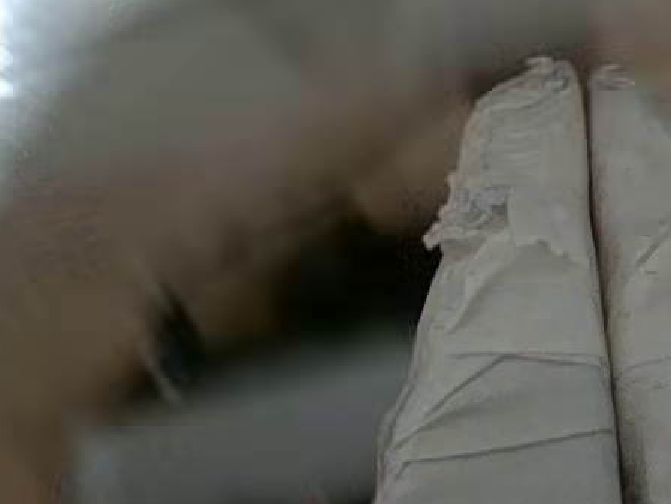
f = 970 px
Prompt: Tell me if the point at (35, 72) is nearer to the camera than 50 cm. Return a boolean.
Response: false

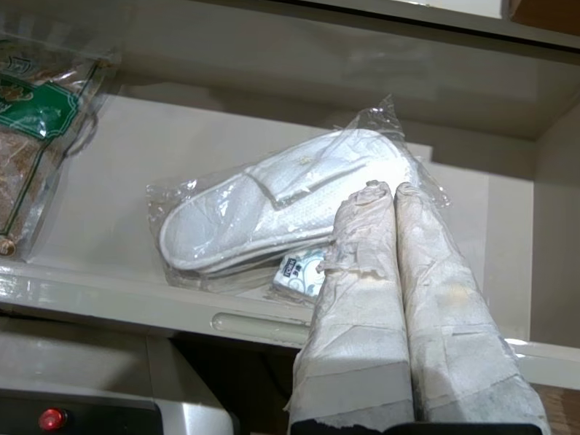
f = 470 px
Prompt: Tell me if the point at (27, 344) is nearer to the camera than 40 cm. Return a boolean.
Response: false

